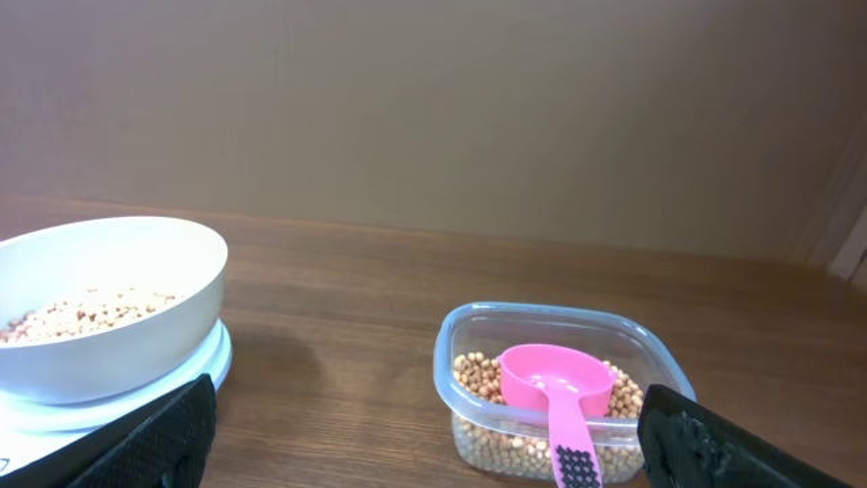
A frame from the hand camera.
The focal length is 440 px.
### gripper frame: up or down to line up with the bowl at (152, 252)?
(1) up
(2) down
(2) down

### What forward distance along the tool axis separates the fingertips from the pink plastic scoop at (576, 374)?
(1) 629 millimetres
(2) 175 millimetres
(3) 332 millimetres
(2) 175 millimetres

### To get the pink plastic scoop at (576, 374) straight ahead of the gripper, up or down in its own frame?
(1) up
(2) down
(2) down

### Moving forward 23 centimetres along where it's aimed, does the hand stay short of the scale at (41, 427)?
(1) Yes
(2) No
(2) No

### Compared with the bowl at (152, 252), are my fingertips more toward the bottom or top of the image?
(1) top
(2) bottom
(2) bottom

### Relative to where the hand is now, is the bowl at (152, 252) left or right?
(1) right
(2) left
(2) left

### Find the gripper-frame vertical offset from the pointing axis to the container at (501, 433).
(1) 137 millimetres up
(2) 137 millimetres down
(2) 137 millimetres down

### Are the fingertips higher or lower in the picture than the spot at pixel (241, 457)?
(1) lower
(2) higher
(2) higher

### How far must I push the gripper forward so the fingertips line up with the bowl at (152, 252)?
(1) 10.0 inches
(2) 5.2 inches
(1) 10.0 inches

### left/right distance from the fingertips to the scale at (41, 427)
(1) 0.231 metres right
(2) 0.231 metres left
(2) 0.231 metres left

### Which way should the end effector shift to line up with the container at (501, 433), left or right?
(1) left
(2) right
(2) right

